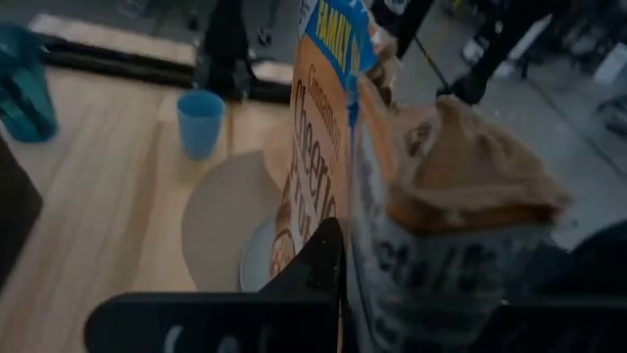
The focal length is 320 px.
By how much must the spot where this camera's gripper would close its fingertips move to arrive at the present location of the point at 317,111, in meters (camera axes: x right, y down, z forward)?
(-0.009, -0.050, 0.036)

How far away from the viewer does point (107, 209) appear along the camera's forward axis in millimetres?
474

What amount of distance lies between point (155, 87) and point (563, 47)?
4.843 meters

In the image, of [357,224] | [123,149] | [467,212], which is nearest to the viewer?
[467,212]

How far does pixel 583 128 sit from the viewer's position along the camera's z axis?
3442 millimetres

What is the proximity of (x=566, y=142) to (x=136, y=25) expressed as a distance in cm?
392.9

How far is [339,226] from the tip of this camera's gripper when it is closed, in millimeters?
14

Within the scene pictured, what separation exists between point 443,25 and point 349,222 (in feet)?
16.362

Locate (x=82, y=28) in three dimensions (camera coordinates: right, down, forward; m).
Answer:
(-0.534, -0.346, 0.720)

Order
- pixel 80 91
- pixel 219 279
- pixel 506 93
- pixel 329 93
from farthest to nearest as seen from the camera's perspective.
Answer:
pixel 506 93, pixel 80 91, pixel 219 279, pixel 329 93

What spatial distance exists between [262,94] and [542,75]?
187.72 inches

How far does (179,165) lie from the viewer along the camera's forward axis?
1.863 feet

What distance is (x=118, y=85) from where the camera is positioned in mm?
650

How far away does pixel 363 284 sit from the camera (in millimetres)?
75

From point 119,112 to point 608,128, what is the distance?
4909 millimetres

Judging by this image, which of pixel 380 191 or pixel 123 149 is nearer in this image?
pixel 380 191

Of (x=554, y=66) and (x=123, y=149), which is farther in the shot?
(x=554, y=66)

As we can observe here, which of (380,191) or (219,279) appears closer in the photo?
(380,191)

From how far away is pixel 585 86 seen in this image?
4360 millimetres

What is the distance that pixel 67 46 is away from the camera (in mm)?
657

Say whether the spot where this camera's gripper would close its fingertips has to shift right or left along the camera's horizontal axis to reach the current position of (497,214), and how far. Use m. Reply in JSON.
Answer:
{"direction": "right", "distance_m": 0.020}

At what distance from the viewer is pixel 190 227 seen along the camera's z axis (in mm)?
497

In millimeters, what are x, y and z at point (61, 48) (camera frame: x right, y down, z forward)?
(-525, -271, 649)

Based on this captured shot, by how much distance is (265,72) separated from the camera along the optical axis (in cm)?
84.3

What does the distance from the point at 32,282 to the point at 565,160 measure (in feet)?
11.919

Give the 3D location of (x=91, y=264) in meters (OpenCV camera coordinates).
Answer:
(-0.299, 0.113, 0.419)

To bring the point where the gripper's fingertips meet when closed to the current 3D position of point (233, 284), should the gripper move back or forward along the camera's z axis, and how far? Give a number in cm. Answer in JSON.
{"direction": "forward", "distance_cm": 35.1}
